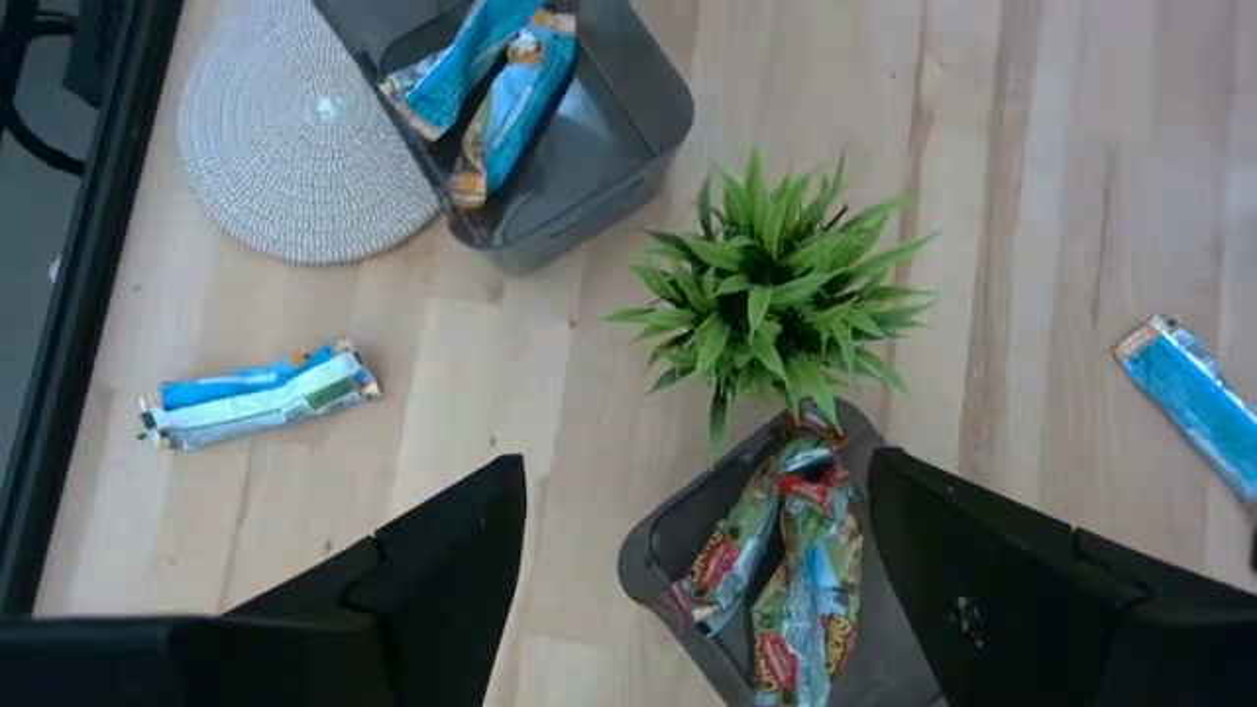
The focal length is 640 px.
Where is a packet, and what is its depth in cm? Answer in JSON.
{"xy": [531, 79], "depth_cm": 37.5}
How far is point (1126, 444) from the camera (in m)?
0.36
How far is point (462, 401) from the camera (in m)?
0.38
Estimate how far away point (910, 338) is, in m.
0.38
